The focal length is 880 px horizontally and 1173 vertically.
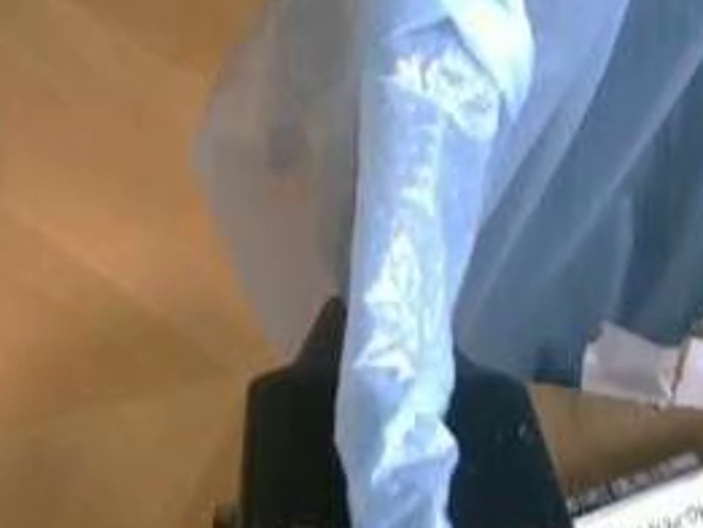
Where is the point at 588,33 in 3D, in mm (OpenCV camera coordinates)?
(41, -30, 159)

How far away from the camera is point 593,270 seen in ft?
0.68

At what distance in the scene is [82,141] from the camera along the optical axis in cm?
58.7

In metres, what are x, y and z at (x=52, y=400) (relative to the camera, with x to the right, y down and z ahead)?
(-0.174, 0.059, 0.494)

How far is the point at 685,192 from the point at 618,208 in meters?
0.01

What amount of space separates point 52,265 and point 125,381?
0.08 meters

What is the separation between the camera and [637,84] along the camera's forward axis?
7.29 inches

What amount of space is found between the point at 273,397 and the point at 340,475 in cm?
1.5

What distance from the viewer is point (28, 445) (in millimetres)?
479

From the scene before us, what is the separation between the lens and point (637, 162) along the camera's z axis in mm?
195

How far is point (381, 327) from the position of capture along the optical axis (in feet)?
0.33

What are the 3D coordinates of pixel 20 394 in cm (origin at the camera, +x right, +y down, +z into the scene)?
(-19.2, 5.7, 49.3)

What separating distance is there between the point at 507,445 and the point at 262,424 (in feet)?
0.11

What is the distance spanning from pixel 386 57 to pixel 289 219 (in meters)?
0.05

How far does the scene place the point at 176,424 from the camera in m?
0.50

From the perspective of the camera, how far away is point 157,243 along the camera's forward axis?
1.831ft

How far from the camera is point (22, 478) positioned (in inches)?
18.46

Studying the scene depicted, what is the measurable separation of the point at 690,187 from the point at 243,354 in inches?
14.30
